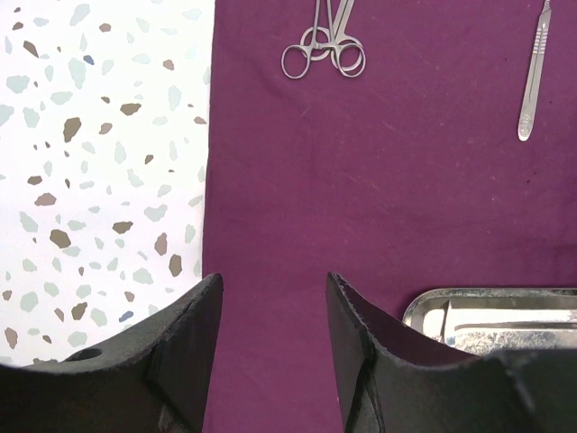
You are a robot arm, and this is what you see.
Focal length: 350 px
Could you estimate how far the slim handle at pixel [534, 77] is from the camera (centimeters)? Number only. 29.3
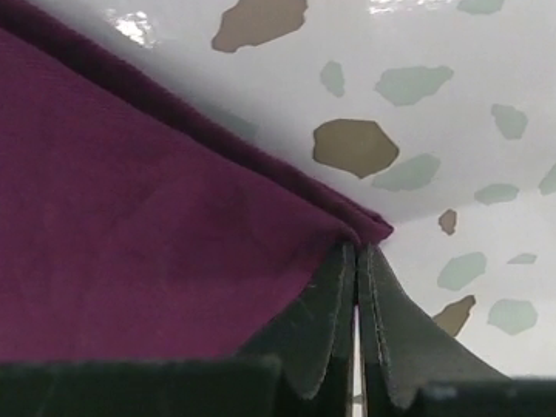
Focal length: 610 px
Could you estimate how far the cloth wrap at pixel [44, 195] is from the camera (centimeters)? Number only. 14.5
